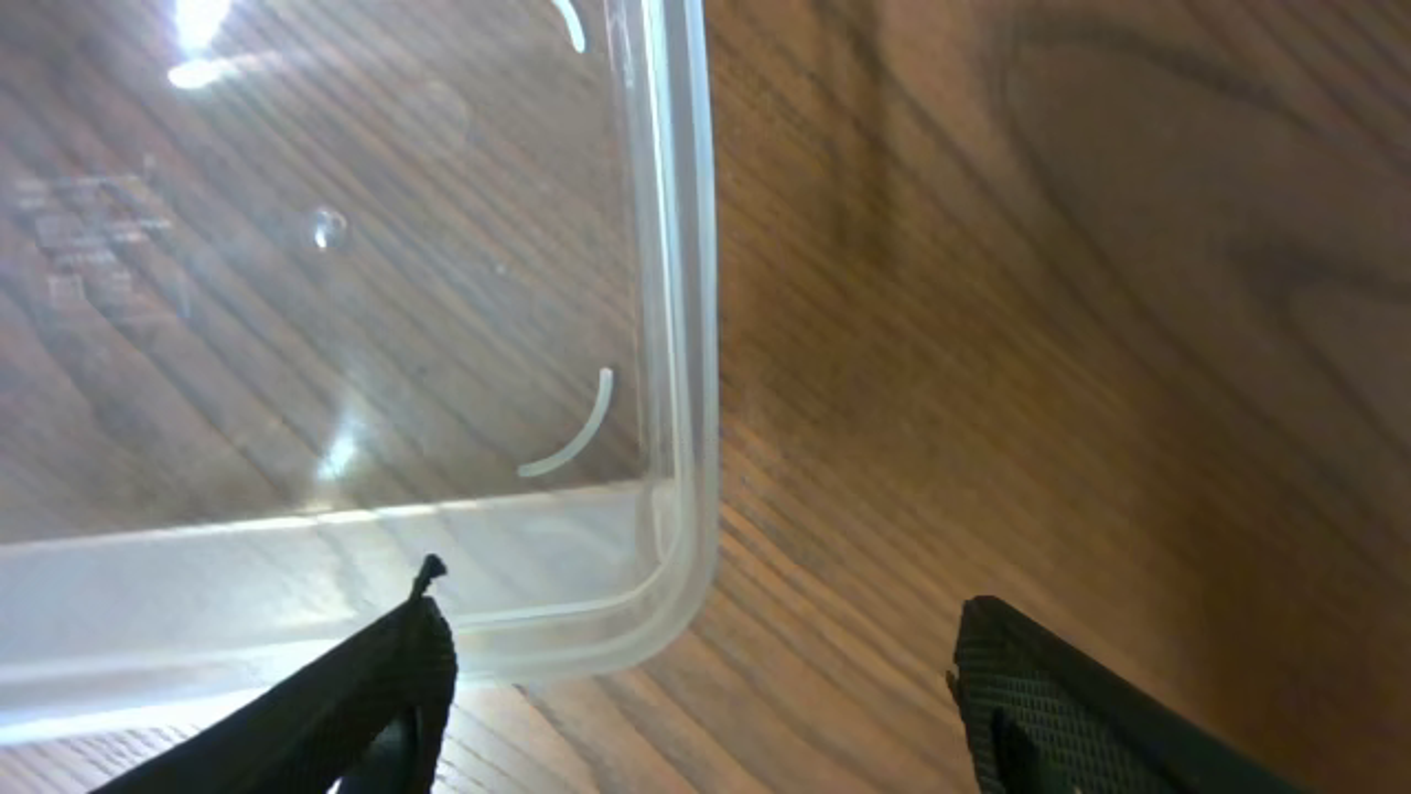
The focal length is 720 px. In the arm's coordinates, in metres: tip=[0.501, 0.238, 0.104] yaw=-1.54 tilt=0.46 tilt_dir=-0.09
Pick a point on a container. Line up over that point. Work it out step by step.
Container: at (360, 212)
Where the gripper would land: (676, 528)
Error right in the image ~ -0.089 m
Error up in the image ~ 0.089 m
Image right, in the arm's axes = (cos(yaw), sin(yaw)) = (cos(-1.54), sin(-1.54)) = (0.031, -1.000)
Image up, in the arm's axes = (-sin(yaw), cos(yaw)) = (1.000, 0.031)
Move = error right * image right + error up * image up = -0.089 * (0.031, -1.000) + 0.089 * (1.000, 0.031) = (0.086, 0.092) m
Target = tip + move = (0.501, 0.238) + (0.086, 0.092) = (0.587, 0.330) m
Length of the move = sqrt(0.086**2 + 0.092**2) = 0.126 m
Lined up before moving (within 0.02 m)? 0.126 >= 0.02, so no
